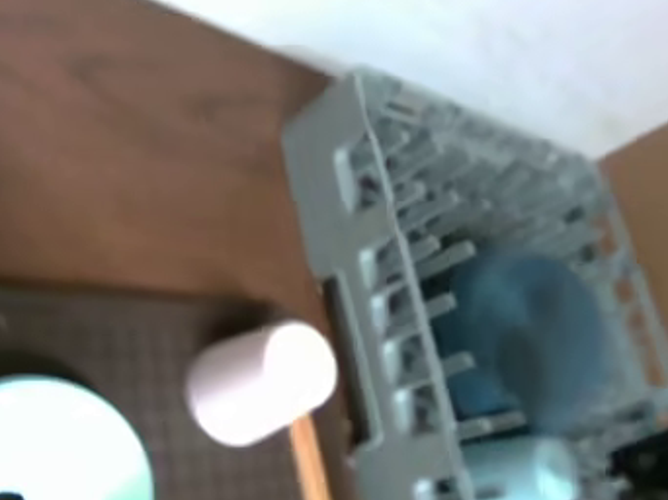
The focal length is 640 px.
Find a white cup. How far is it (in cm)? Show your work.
Pixel: (260, 379)
Edge pixels: (194, 413), (329, 346)
Size in pixels = sqrt((329 - 194)^2 + (413 - 346)^2) = 151 px
Physical size ≈ 10.3 cm
Depth = focal length * physical size / size in pixels = 640 * 10.3 / 151 = 43.7 cm
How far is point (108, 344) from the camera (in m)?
0.415
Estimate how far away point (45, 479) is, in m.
0.360
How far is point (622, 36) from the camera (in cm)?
72.5
